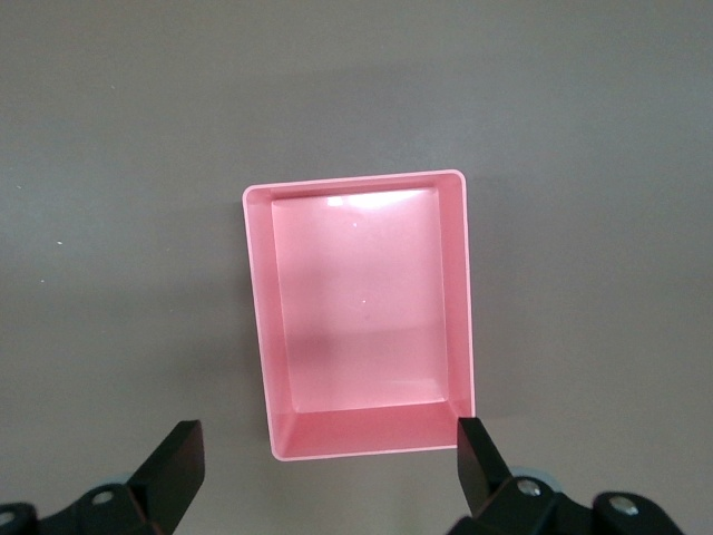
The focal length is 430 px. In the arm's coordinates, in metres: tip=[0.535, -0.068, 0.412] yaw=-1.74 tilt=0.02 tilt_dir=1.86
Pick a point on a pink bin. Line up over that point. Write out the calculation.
Pink bin: pixel (360, 272)
Spot straight below the gripper: (353, 275)
Offset right in the picture ≈ 0.010 m
Offset up in the picture ≈ 0.004 m
Picture right, in the arm's axes = (cos(yaw), sin(yaw)) = (cos(-1.74), sin(-1.74)) = (-0.168, -0.986)
Picture up, in the arm's axes = (-sin(yaw), cos(yaw)) = (0.986, -0.168)
Move = offset right × picture right + offset up × picture up = 0.010 × (-0.168, -0.986) + 0.004 × (0.986, -0.168) = (0.002, -0.011) m
Target = tip + move = (0.535, -0.068) + (0.002, -0.011) = (0.537, -0.079) m
Length of the move = √(0.002² + (-0.011)²) = 0.011 m
Lined up to begin with (within 0.02 m)? 0.011 < 0.02, so yes
